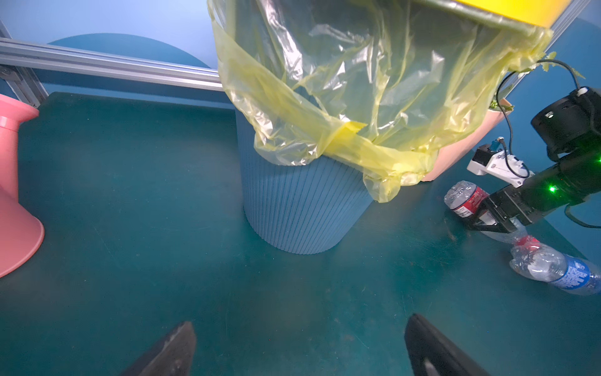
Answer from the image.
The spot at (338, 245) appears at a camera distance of 35 centimeters.
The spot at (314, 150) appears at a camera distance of 15 centimeters.
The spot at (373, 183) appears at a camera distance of 18 centimeters.
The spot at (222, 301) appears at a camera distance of 26 centimeters.
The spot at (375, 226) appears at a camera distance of 39 centimeters.
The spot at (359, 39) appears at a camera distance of 11 centimeters.
